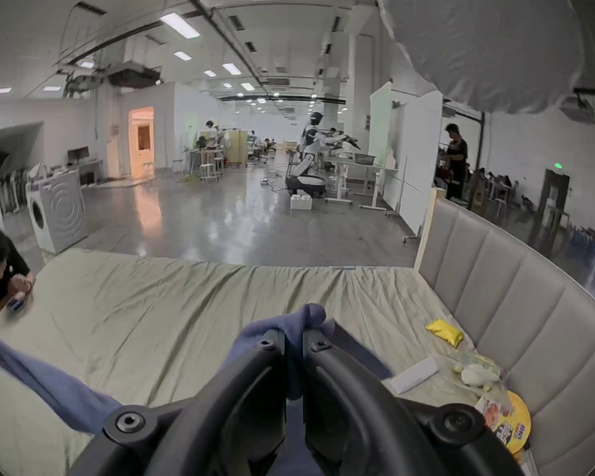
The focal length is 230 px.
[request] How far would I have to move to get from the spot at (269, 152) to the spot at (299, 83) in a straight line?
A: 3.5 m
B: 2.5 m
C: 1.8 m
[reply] B
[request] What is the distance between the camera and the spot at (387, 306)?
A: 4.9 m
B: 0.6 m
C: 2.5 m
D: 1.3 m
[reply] B
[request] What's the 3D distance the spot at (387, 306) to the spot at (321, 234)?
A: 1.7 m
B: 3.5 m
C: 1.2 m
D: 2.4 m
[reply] A
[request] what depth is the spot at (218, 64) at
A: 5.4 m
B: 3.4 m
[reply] A
